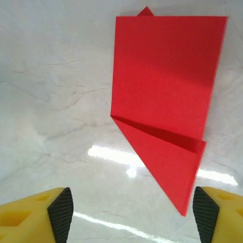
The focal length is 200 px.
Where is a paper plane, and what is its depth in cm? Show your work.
Location: (162, 86)
Opposite edges: (111, 100), (206, 116)
Size in pixels = sqrt((206 - 111)^2 + (116 - 100)^2) = 96 px
Physical size ≈ 9.3 cm
Depth = focal length * physical size / size in pixels = 200 * 9.3 / 96 = 19.4 cm
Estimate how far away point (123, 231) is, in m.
0.24
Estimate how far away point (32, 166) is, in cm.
25.7
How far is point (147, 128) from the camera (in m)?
0.20
